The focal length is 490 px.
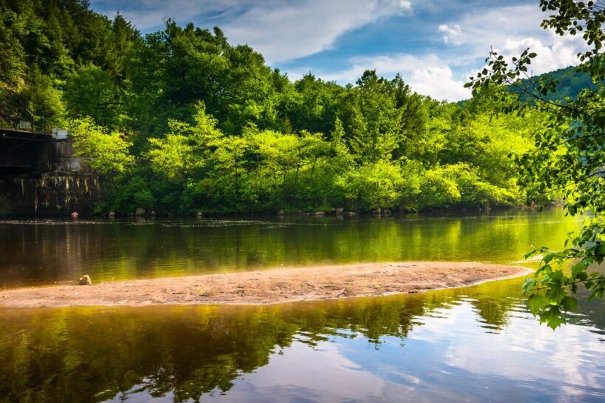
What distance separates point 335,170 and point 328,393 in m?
69.2

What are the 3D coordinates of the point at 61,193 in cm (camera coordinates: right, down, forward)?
(-3647, -117, 7398)

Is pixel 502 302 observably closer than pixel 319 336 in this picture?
No

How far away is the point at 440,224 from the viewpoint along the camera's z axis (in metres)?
56.9

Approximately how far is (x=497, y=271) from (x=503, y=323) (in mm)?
9701

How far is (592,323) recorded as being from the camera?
15478 millimetres

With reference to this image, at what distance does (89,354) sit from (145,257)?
733 inches

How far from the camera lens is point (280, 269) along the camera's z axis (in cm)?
2549

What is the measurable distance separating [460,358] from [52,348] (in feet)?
34.1

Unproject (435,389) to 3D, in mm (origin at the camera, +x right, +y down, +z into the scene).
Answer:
(2768, 3901, 10326)

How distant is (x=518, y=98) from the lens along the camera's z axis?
655cm

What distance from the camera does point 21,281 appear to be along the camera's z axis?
75.6 feet

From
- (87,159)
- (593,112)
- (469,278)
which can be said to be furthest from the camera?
(87,159)

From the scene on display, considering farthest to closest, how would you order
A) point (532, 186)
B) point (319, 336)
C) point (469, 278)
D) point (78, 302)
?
point (469, 278) > point (78, 302) > point (319, 336) > point (532, 186)

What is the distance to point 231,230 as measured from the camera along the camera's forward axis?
49.0 meters

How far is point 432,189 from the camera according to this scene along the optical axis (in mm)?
79921

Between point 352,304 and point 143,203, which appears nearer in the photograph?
point 352,304

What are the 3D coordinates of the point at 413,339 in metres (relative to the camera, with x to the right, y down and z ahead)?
(3.09, 3.85, 13.82)

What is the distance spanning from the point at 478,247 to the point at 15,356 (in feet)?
98.8

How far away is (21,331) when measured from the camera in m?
14.3

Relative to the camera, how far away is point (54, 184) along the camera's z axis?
73.6 metres

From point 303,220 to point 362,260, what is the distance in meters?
35.0

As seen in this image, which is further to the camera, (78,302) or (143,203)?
(143,203)
